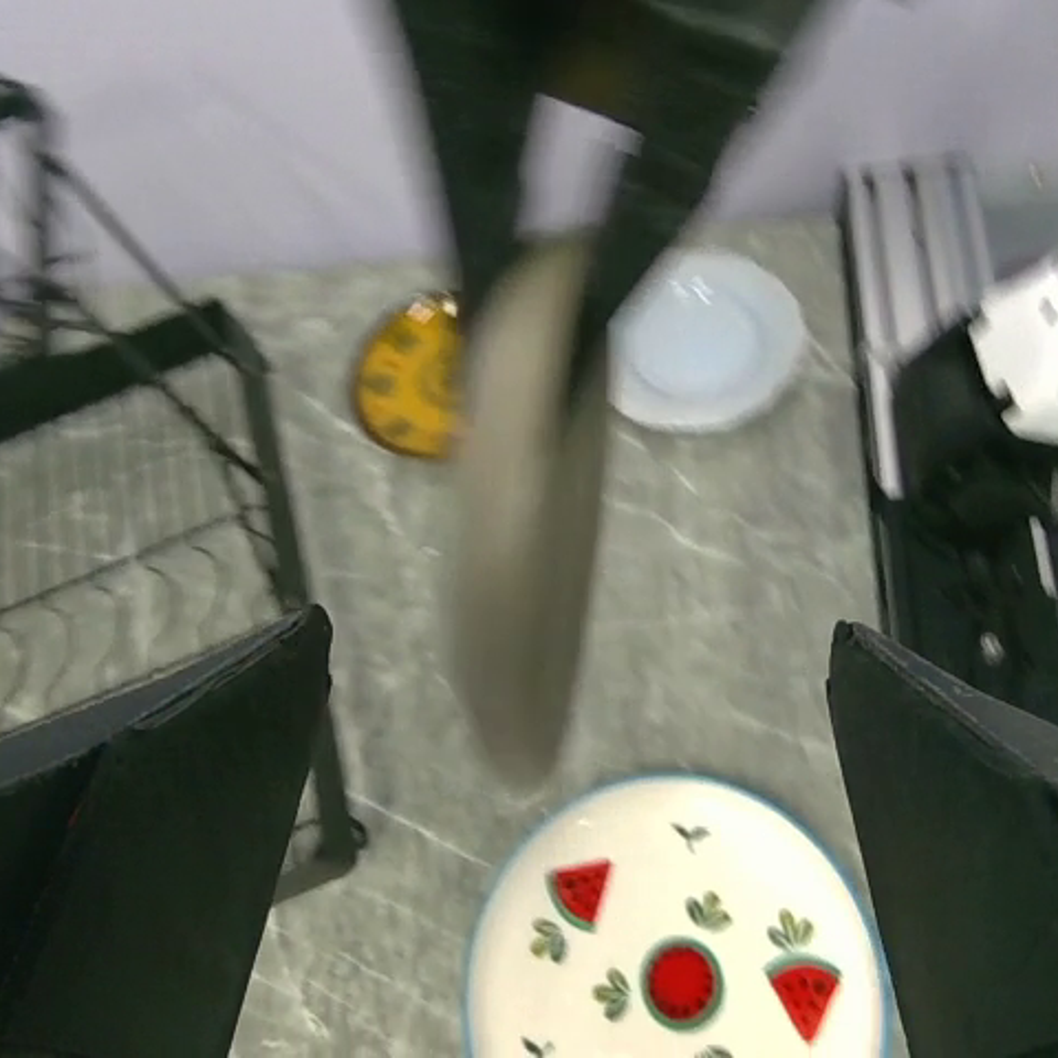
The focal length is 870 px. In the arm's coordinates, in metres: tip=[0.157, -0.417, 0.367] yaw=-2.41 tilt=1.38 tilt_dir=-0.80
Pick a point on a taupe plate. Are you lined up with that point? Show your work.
Taupe plate: pixel (530, 450)
Spot straight below the gripper: (713, 881)
Gap right in the picture ≈ -0.008 m
Gap up in the picture ≈ 0.031 m
Picture right, in the arm's axes = (cos(yaw), sin(yaw)) = (cos(-2.41), sin(-2.41)) = (-0.744, -0.668)
Picture up, in the arm's axes = (-sin(yaw), cos(yaw)) = (0.668, -0.744)
Move = gap right * picture right + gap up * picture up = -0.008 * (-0.744, -0.668) + 0.031 * (0.668, -0.744) = (0.027, -0.018) m
New position = tip + move = (0.157, -0.417) + (0.027, -0.018) = (0.184, -0.435) m
Distance to move = sqrt(0.027^2 + (-0.018)^2) = 0.032 m
Lined up (within 0.02 m)? 0.032 >= 0.02, so no
